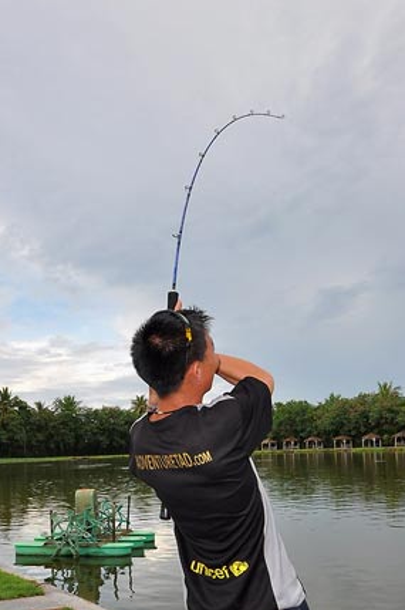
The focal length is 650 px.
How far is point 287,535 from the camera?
19580 millimetres

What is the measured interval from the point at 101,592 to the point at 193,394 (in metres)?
11.5

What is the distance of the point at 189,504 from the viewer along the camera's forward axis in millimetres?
2447

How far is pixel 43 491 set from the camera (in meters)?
37.1

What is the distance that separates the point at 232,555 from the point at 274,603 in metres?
0.24

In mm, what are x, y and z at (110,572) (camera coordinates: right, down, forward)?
(-2155, 6326, 14436)

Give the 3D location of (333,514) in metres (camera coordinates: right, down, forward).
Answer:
(4.97, 8.22, 24.64)

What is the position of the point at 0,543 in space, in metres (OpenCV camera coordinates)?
(-6.04, 7.27, 18.42)

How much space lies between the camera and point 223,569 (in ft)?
7.97

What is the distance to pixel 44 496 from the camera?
109ft

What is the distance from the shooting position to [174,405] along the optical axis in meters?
2.59

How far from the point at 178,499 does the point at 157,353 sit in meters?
0.58

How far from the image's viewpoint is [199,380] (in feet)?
8.60

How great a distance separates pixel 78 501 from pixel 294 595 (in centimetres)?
1537

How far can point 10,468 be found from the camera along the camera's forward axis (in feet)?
231

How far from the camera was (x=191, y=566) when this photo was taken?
257 cm
